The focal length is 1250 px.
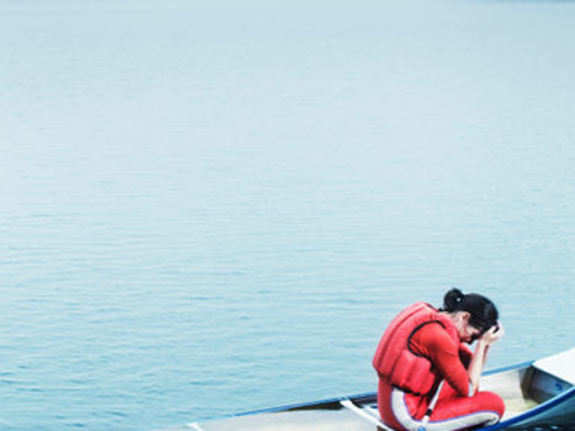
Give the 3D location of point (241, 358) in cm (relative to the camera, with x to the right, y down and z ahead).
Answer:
(-74, 232, 2024)

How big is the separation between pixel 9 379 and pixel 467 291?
33.1ft

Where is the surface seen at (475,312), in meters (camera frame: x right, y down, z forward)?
(2.27, 1.18, 15.44)

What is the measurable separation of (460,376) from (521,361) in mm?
5039

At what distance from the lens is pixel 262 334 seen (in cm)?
2165

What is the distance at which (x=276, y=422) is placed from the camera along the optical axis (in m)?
16.3

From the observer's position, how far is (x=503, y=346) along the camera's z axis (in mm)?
21312

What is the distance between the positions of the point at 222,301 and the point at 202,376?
15.1 feet

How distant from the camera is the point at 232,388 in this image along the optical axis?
61.5 feet

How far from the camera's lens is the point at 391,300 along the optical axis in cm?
2444

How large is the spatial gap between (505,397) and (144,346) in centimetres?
606

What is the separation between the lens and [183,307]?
2328cm

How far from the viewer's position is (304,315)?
75.4 ft

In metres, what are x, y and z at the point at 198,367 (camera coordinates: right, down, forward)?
(-1.41, 2.40, 19.67)

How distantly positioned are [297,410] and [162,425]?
1.89 m

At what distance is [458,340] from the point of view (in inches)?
618

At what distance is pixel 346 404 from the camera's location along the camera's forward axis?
16.9 meters
